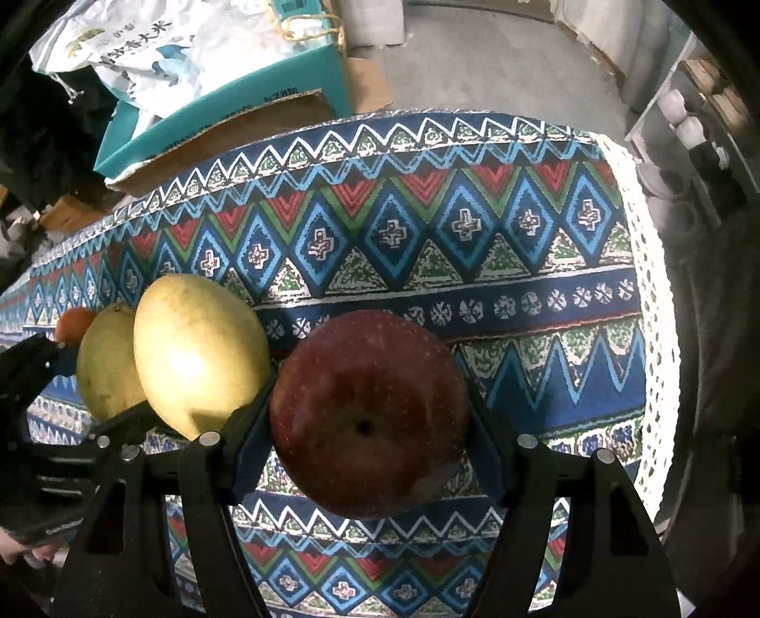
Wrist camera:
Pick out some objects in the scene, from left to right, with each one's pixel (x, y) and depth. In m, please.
1. teal cardboard box: [320, 68], 0.224 m
2. patterned blue tablecloth: [507, 238], 0.129 m

